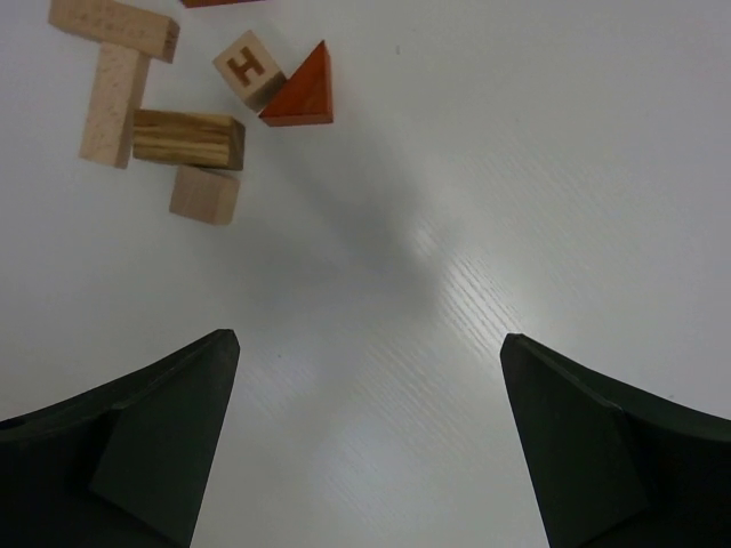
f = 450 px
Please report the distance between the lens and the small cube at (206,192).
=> 27.2 cm
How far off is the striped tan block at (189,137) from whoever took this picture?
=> 26.7 cm
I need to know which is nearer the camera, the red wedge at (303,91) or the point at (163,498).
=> the point at (163,498)
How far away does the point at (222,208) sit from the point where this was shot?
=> 28.2 cm
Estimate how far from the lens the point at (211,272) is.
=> 30.7 cm
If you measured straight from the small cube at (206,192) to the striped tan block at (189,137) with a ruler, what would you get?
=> 3.4 cm
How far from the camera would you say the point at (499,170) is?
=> 29.1 cm
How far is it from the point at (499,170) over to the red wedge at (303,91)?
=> 13.2 cm
